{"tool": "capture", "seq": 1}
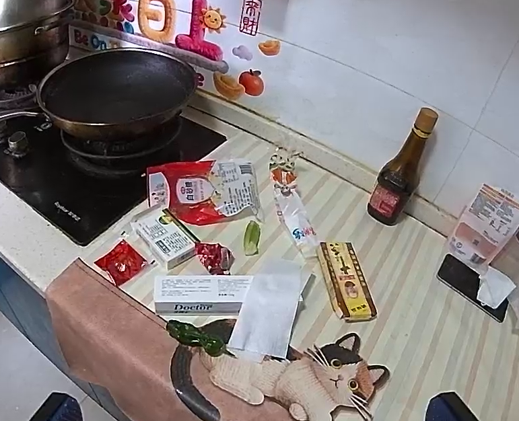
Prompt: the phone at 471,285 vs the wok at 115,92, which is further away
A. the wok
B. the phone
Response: A.

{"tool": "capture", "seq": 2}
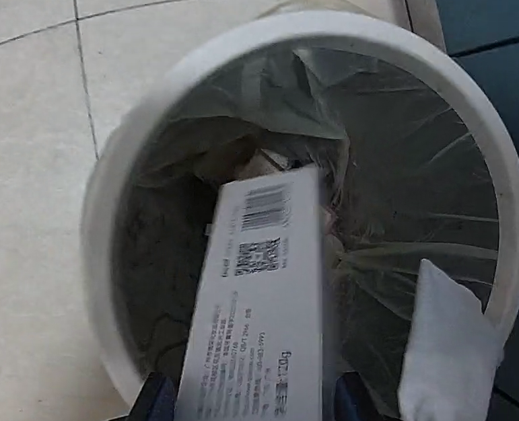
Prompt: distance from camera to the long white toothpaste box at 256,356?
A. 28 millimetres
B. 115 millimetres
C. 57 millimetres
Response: B.

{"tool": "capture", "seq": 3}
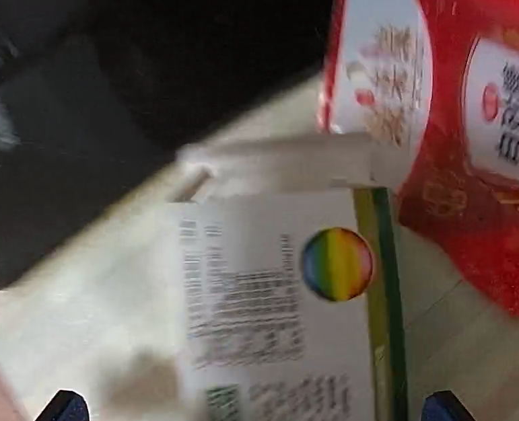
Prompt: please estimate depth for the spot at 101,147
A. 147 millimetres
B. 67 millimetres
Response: A.

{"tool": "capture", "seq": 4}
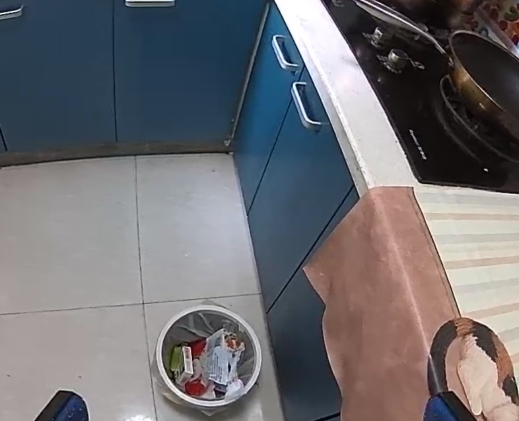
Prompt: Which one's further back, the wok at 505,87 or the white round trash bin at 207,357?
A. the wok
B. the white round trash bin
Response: B.

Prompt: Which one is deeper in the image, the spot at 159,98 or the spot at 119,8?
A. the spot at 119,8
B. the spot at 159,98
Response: B.

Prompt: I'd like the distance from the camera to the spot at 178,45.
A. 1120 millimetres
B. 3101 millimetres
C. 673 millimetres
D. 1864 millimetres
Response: A.

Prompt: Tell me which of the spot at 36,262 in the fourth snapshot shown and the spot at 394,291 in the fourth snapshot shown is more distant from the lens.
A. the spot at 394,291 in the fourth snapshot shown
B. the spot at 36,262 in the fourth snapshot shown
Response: B.

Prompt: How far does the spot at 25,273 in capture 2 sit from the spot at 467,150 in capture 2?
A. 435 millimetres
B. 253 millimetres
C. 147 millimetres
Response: A.

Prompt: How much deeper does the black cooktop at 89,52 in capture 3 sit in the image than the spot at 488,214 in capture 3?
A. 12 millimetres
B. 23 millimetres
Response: B.

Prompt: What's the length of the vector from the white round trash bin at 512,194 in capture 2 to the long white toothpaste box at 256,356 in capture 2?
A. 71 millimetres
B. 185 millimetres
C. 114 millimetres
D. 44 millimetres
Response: B.

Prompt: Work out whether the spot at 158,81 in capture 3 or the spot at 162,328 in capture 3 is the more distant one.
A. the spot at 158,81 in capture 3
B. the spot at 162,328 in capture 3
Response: A.

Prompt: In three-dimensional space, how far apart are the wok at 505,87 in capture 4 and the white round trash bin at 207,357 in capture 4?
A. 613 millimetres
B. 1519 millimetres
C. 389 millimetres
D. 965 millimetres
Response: D.

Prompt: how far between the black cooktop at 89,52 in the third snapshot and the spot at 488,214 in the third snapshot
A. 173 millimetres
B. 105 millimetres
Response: A.

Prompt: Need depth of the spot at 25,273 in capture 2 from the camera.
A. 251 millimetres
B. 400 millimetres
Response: B.

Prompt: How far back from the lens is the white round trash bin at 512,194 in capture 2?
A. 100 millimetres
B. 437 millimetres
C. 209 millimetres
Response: C.

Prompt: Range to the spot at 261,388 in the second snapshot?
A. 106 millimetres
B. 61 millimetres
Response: A.

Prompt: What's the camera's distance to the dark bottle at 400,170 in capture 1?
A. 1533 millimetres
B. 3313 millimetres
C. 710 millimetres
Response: C.

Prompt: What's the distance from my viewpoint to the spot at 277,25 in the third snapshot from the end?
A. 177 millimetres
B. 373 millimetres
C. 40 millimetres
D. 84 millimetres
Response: A.

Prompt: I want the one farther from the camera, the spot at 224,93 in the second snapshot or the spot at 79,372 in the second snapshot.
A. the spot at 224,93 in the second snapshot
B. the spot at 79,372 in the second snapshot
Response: B.

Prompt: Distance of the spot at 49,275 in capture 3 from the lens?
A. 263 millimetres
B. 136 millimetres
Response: B.

